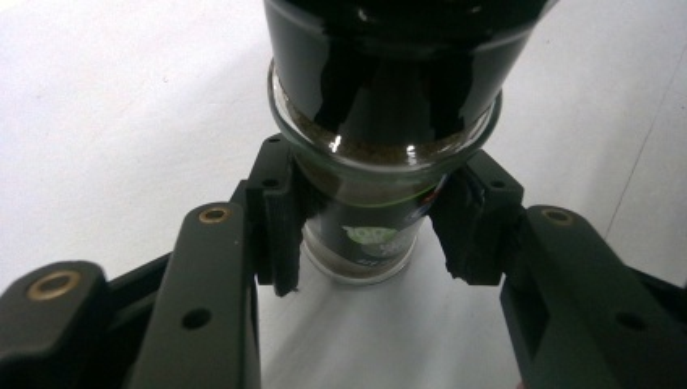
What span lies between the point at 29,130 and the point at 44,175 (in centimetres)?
2.7

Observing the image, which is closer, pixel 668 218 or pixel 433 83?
pixel 433 83

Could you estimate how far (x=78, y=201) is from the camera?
13.6cm

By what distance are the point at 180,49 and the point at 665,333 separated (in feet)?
0.659

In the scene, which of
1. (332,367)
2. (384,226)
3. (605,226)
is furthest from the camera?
(605,226)

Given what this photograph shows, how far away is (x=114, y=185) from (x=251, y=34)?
0.101 m

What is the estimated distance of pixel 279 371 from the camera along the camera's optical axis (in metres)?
0.110

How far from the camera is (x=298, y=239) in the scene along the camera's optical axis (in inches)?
3.11

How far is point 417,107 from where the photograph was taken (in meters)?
0.044

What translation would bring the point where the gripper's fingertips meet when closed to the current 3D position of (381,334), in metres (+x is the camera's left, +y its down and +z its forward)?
(-0.008, 0.051, 0.008)

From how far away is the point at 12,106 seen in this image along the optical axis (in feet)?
0.511

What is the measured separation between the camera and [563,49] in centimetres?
18.4

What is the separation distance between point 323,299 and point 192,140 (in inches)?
3.47

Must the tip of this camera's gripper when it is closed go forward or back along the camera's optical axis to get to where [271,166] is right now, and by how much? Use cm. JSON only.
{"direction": "back", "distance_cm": 2.9}

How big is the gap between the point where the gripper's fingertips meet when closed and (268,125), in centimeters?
6.6

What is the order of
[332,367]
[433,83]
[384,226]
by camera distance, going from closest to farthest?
[433,83], [384,226], [332,367]

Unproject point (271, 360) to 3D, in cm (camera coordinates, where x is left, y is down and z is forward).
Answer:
(2.3, 5.3, 11.1)

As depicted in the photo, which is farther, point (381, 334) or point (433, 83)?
point (381, 334)

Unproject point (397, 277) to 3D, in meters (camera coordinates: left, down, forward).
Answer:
(-0.019, 0.030, 0.125)

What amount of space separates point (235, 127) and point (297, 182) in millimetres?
87

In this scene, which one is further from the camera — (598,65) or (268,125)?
(598,65)

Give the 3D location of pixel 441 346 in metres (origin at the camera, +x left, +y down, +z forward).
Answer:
(-0.032, 0.049, 0.115)

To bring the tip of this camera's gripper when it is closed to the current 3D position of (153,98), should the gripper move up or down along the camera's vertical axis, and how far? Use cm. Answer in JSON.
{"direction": "up", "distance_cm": 4.0}

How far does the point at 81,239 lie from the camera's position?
0.129 meters

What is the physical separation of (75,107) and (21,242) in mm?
63

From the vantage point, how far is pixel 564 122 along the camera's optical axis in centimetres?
16.1

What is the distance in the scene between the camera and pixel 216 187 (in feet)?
0.461
